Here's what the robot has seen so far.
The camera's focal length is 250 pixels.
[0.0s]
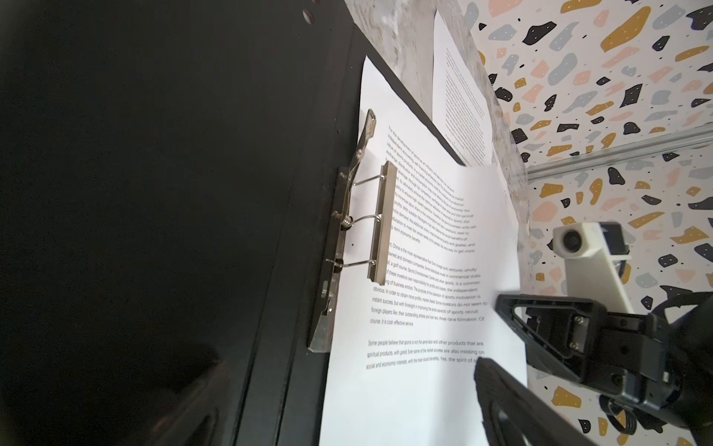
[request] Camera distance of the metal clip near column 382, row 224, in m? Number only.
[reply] 0.139
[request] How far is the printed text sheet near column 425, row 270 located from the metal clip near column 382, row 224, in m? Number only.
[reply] 0.095
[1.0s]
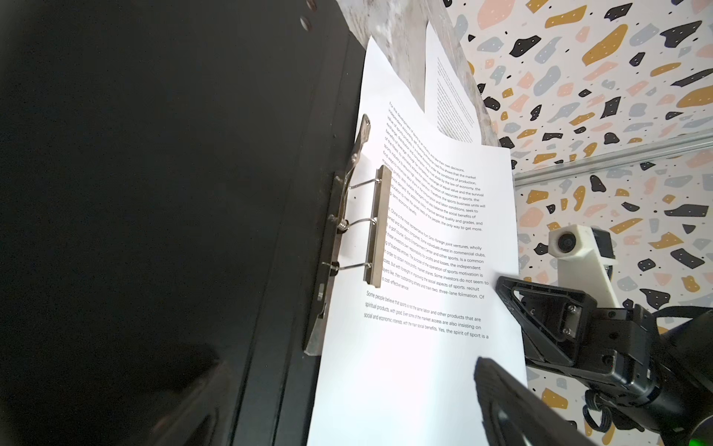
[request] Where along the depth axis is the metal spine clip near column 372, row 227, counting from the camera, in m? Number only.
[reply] 0.143
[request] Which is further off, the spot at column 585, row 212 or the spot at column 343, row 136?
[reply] spot at column 585, row 212
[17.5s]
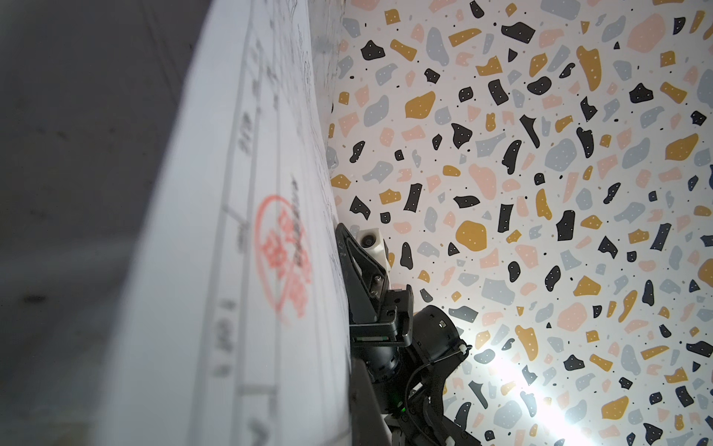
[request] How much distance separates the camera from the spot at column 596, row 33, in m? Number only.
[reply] 0.445
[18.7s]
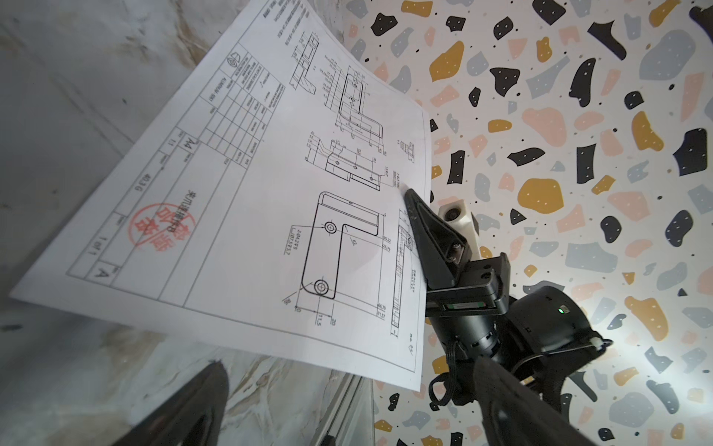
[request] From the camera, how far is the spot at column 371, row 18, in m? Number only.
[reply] 0.426
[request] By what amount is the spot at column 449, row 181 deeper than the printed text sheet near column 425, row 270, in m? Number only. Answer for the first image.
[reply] 0.057
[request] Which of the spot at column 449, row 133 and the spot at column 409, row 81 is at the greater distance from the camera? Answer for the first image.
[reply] spot at column 449, row 133
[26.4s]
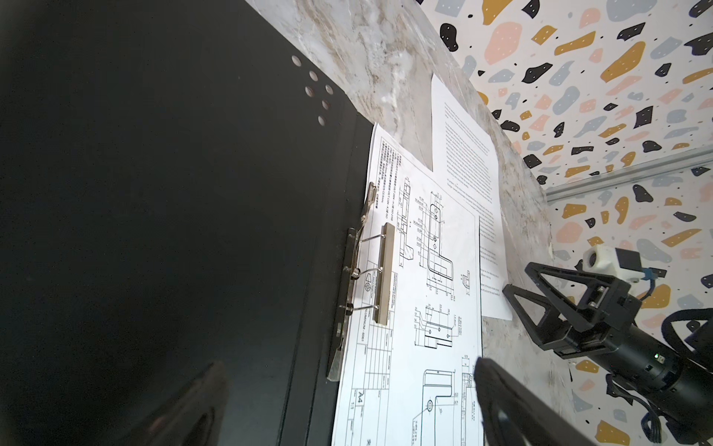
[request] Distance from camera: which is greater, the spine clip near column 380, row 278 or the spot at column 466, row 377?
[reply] spot at column 466, row 377
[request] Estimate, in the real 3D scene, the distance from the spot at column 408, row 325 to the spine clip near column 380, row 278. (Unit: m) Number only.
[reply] 0.070
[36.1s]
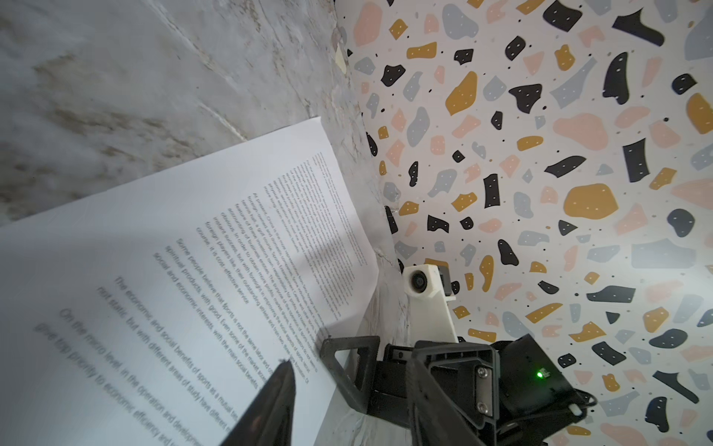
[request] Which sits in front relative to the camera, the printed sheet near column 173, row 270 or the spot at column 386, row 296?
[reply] printed sheet near column 173, row 270
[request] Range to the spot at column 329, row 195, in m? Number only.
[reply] 0.282
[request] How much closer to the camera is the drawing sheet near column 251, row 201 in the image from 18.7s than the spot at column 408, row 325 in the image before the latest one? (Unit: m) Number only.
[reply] 0.074
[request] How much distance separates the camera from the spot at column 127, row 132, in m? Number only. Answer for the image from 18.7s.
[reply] 0.112
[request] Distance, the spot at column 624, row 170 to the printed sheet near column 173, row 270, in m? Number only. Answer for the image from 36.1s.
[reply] 0.559
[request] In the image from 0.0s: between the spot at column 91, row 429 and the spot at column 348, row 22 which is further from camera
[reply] spot at column 348, row 22
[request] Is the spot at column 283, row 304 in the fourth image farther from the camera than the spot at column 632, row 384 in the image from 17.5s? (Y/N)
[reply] N
